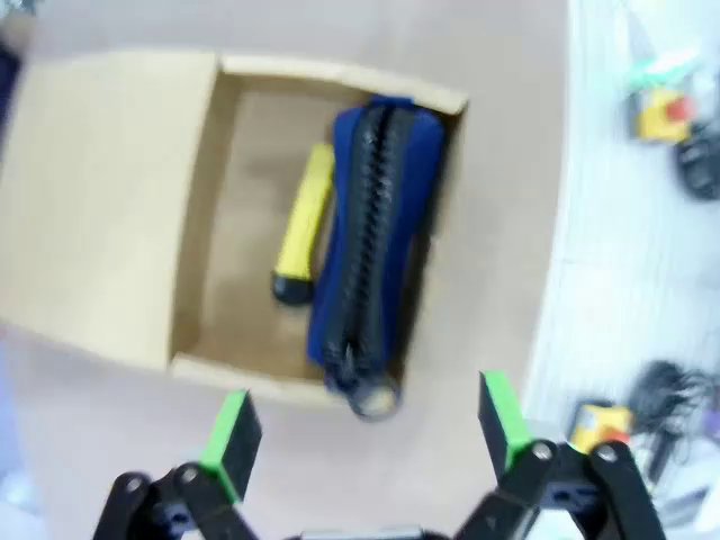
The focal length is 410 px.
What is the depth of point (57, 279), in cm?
26.6
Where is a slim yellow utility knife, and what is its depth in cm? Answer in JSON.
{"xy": [306, 219], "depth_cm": 34.5}
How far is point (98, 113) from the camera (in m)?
0.252
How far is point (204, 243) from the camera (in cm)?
32.7
